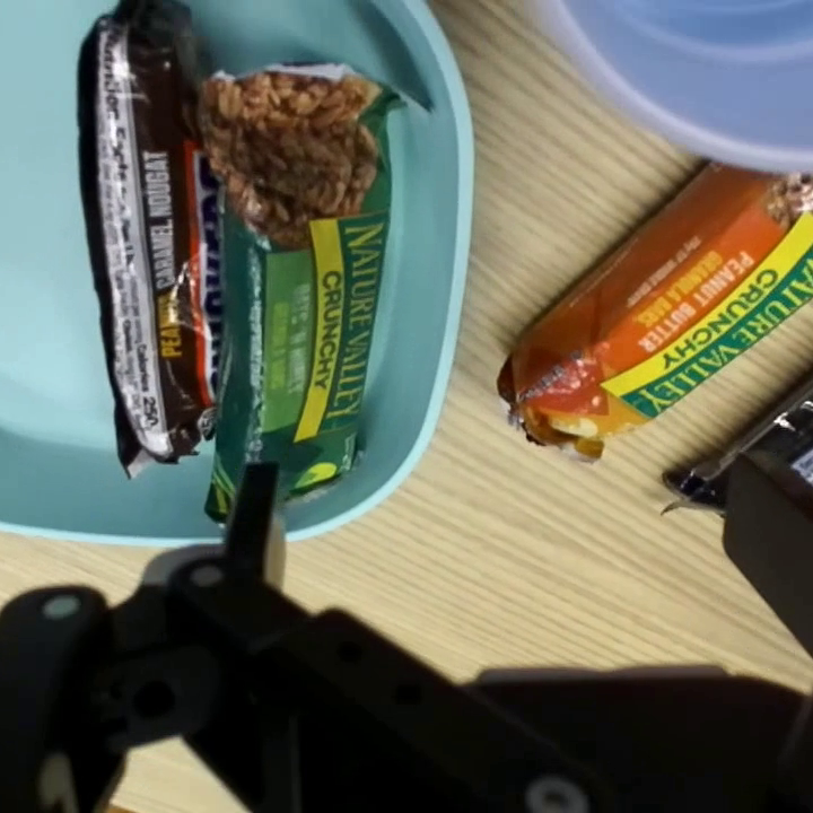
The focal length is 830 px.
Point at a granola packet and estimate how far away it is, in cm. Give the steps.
Pixel: (757, 238)
Endpoints: (672, 201), (772, 329)
Apparent size = √((772 - 672)² + (329 - 201)²) = 162 px
True size ≈ 4.3 cm
Depth = focal length · true size / apparent size = 830 · 4.3 / 162 = 22.0 cm
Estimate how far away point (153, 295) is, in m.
0.214
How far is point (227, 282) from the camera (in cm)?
21.1
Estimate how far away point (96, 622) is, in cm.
10.6
